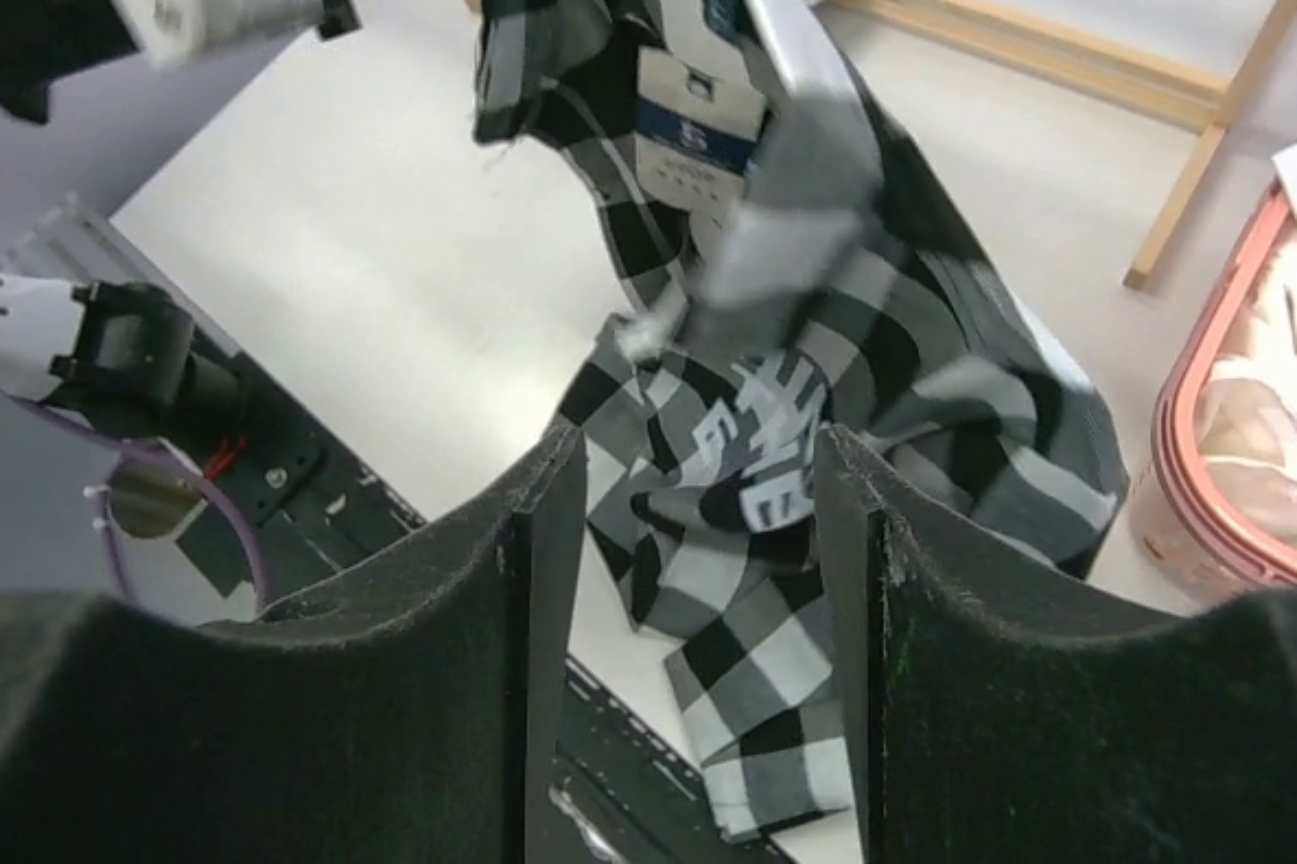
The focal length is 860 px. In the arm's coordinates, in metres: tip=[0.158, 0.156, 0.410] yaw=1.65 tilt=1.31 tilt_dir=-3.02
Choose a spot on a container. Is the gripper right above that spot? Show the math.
Container: pixel (1228, 563)
Where the gripper would land: (829, 641)
Gap right in the image ≈ 0.168 m
Gap up in the image ≈ 0.011 m
Image right, in the arm's axes = (cos(yaw), sin(yaw)) = (cos(1.65), sin(1.65)) = (-0.079, 0.997)
Image up, in the arm's axes = (-sin(yaw), cos(yaw)) = (-0.997, -0.079)
Move = gap right × image right + gap up × image up = 0.168 × (-0.079, 0.997) + 0.011 × (-0.997, -0.079) = (-0.024, 0.167) m
New position = tip + move = (0.158, 0.156) + (-0.024, 0.167) = (0.134, 0.323) m
Distance to move = √((-0.024)² + 0.167²) = 0.169 m
Lined up (within 0.02 m)? 0.169 ≥ 0.02, so no
